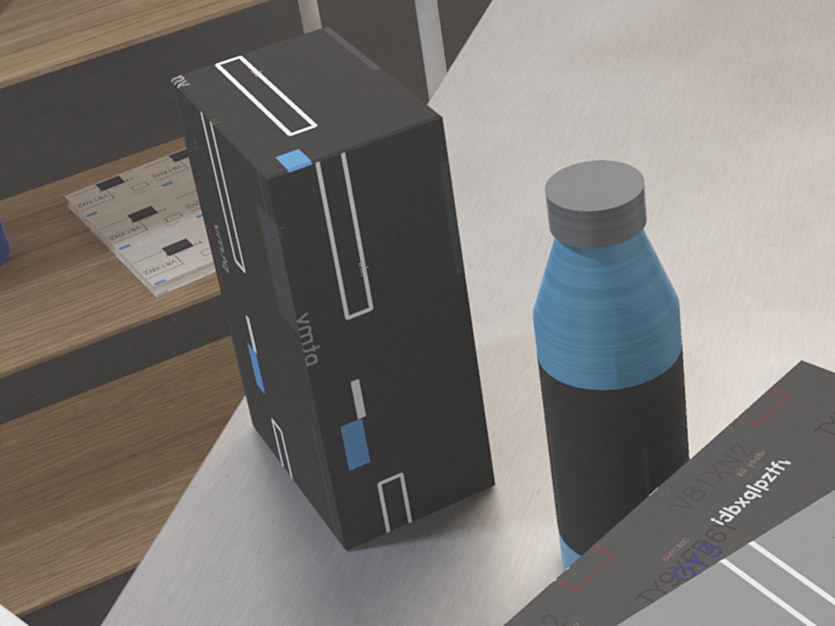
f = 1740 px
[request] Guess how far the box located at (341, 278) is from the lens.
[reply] From the lens, the box located at (341, 278) is about 22.4 inches away.
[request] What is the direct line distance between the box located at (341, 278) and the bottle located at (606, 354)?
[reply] The actual distance between the box located at (341, 278) and the bottle located at (606, 354) is close to 3.7 inches.
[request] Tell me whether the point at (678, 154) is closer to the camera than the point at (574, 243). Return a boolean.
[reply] false
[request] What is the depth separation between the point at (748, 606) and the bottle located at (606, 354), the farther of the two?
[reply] From the viewpoint, the bottle located at (606, 354) is farther than the point at (748, 606) by approximately 9.5 inches.
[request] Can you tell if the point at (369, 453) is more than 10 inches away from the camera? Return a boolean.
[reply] true
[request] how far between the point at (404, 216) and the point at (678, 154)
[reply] A straight line from the point at (404, 216) to the point at (678, 154) would be 11.5 inches long.
